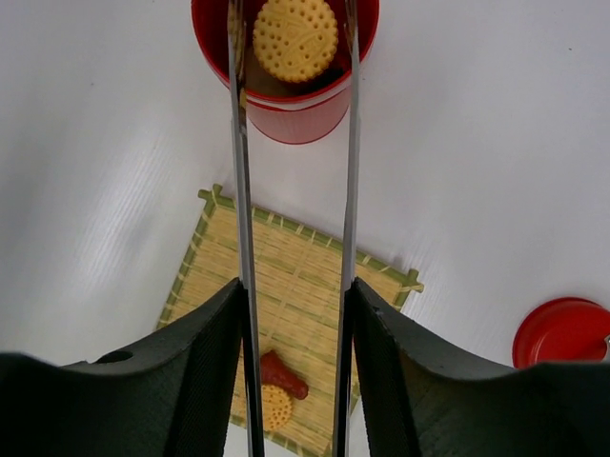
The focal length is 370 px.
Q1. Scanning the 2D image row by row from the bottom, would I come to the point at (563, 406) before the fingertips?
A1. Yes

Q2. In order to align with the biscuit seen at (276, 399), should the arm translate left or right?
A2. Left

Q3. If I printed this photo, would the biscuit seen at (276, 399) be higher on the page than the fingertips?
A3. No

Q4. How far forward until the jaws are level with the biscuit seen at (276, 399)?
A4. 0.027 metres

